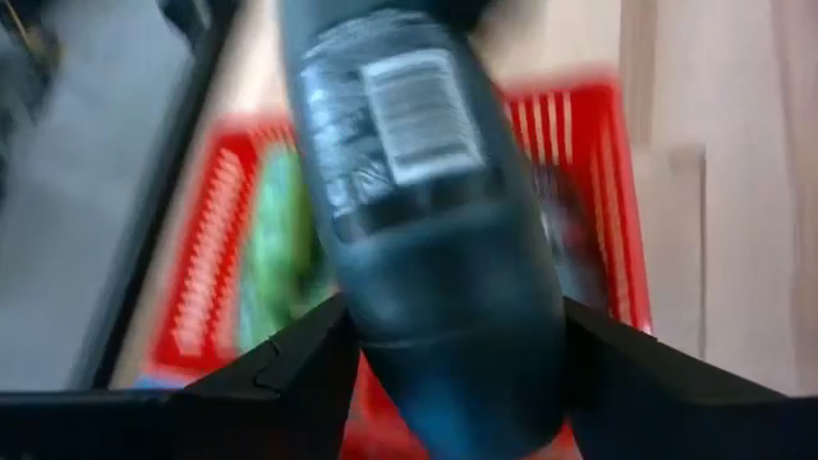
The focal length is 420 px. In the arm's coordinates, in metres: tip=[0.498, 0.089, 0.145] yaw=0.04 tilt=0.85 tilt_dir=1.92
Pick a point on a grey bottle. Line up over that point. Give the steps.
Grey bottle: at (428, 219)
Where the gripper would land: (450, 306)
Gap right in the picture ≈ 0.007 m (measured in the arm's xy plane; from this camera angle, the point appears left of the landing spot)
Gap up in the picture ≈ 0.005 m
Picture right, in the arm's axes = (cos(yaw), sin(yaw)) = (cos(0.04), sin(0.04)) = (0.999, 0.040)
Picture up, in the arm's axes = (-sin(yaw), cos(yaw)) = (-0.040, 0.999)
Move = gap right × picture right + gap up × picture up = 0.007 × (0.999, 0.040) + 0.005 × (-0.040, 0.999) = (0.007, 0.005) m
New position = tip + move = (0.498, 0.089) + (0.007, 0.005) = (0.505, 0.094) m
Distance to move = √(0.007² + 0.005²) = 0.009 m
Lined up to begin with (within 0.02 m)? 0.009 < 0.02, so yes
